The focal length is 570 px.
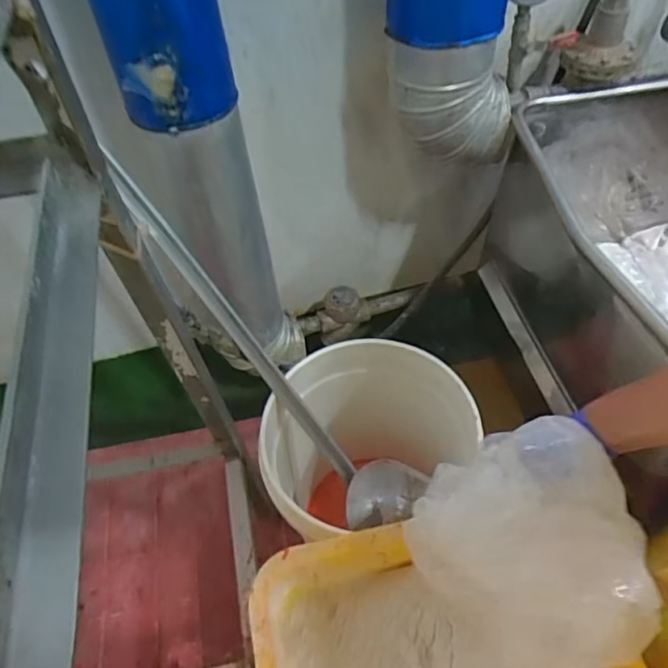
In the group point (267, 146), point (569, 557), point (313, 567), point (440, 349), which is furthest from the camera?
point (440, 349)

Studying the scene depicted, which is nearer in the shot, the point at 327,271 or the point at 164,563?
the point at 164,563

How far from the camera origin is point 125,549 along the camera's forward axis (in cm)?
106.3

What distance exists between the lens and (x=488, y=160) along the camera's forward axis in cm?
96.3

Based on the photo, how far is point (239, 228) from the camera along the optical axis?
3.152ft

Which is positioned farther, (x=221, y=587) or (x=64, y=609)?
(x=221, y=587)

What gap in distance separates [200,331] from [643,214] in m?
1.054

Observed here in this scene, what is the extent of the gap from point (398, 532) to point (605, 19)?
83.5cm

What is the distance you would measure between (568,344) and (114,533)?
1027mm

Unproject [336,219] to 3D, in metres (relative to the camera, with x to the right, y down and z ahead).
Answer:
(0.006, -0.254, 1.252)

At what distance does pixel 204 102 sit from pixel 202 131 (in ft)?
0.154

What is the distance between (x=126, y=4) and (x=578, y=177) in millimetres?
1069

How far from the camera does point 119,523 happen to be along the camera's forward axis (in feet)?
3.603

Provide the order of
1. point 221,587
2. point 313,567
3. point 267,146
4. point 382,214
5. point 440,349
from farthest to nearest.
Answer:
point 440,349
point 382,214
point 267,146
point 221,587
point 313,567

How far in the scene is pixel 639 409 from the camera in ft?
1.648

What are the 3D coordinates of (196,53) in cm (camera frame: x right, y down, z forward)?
(-17.9, -36.6, 74.0)

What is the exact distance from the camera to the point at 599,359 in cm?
110.9

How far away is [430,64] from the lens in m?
0.796

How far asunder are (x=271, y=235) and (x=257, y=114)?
0.293 m

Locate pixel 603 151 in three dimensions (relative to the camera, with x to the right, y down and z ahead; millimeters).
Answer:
(673, -455, 1415)

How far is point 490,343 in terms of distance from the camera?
1.418 meters

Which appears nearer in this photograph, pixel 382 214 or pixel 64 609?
pixel 64 609

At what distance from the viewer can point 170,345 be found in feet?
2.143
